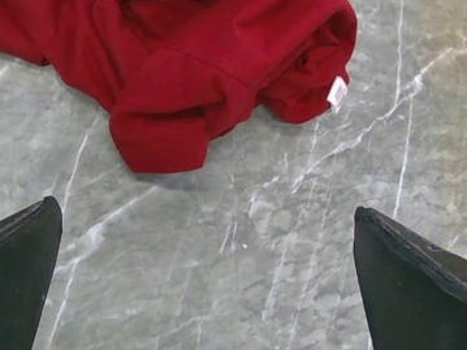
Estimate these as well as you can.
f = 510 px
Tell me the coordinates of the small white tag in the camera's frame of reference, where the axes are x right, y up, z backward, in inches.
(3.9, 2.2, -17.5)
